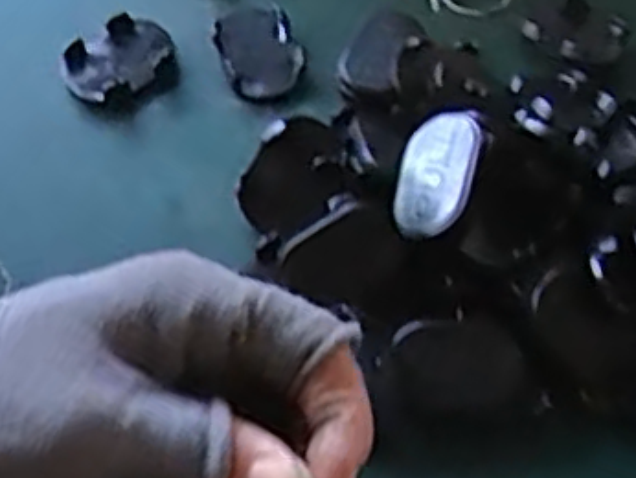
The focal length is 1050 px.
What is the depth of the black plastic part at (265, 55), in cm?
40.2
